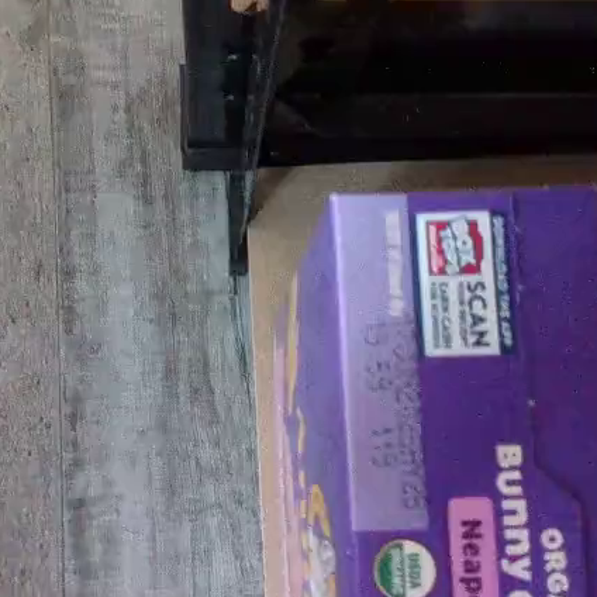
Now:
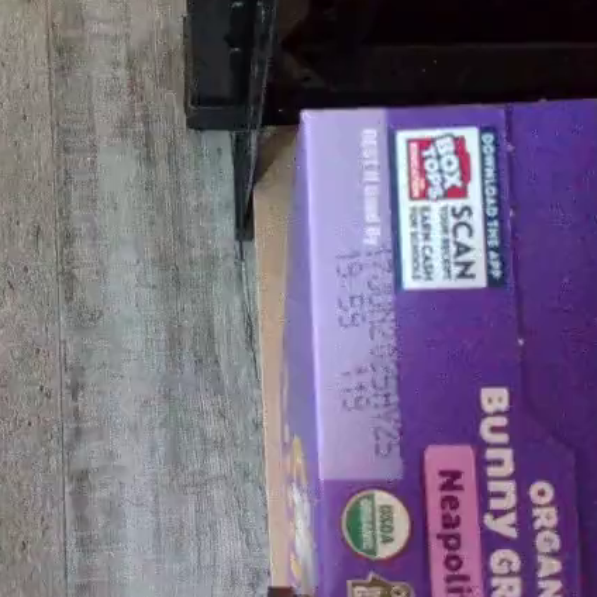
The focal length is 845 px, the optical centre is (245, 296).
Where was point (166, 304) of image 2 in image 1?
[163, 337]
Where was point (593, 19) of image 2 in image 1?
[563, 70]
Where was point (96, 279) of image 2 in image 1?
[95, 313]
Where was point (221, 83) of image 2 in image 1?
[216, 128]
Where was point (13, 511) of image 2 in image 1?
[12, 539]
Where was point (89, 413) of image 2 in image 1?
[88, 443]
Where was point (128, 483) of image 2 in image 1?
[125, 511]
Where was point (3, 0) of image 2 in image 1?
[7, 49]
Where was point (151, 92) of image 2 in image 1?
[149, 135]
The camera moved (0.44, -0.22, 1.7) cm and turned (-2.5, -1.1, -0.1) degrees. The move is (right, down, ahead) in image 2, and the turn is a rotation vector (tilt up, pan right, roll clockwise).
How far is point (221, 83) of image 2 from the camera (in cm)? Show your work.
Same point in image 1: (216, 128)
Lens distortion: small
Without the rotation = (216, 128) rotated by (2.5, 1.1, 0.1) degrees = (232, 89)
Disparity in x = 232 − 221 = 11 px
Pixels from centre = 232 − 245 = -13 px
Depth = (focal length × move right − pixels from centre × move ahead) ÷ disparity = (845 × 0.44 − (-13) × 1.7) ÷ 11 = (371.8 − (-22.1)) ÷ 11 = 393.9 ÷ 11 = 35.8 cm
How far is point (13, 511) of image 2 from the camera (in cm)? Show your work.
Same point in image 1: (12, 539)
Lens distortion: small
Without the rotation = (12, 539) rotated by (2.5, 1.1, 0.1) degrees = (32, 498)
Disparity in x = 32 − 13 = 19 px
Pixels from centre = 32 − 245 = -213 px
Depth = (focal length × move right − pixels from centre × move ahead) ÷ disparity = (845 × 0.44 − (-213) × 1.7) ÷ 19 = (371.8 − (-362.1)) ÷ 19 = 733.9 ÷ 19 = 38.6 cm
